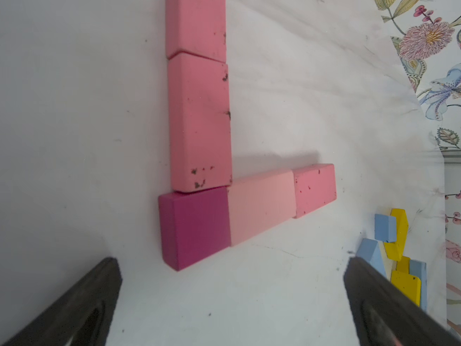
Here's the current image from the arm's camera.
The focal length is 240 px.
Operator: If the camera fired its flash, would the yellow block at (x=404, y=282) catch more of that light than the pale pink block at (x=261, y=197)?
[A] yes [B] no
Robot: B
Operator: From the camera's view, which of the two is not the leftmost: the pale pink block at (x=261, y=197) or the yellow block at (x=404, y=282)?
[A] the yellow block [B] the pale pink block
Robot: A
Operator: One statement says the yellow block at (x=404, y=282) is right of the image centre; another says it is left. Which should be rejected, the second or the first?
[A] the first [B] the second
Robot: B
